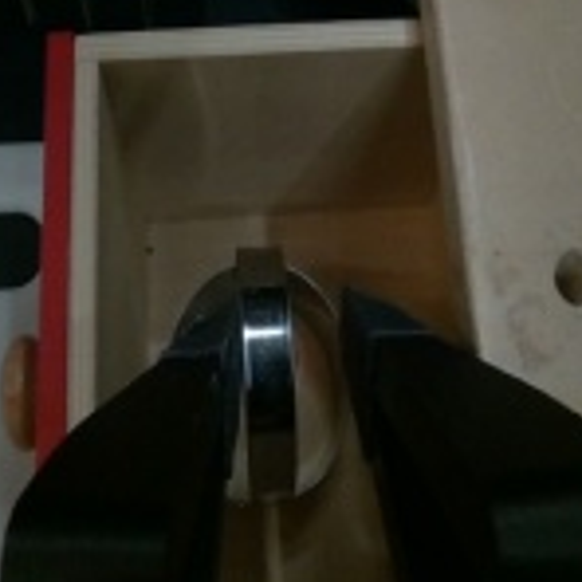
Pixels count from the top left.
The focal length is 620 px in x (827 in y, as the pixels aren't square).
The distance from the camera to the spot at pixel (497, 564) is 73 mm.
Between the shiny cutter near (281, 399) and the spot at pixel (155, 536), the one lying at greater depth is the shiny cutter near (281, 399).
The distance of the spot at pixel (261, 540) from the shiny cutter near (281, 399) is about 91 mm.
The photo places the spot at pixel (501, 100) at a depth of 130 mm.
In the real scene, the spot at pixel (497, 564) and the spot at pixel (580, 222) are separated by 71 mm, point to point.
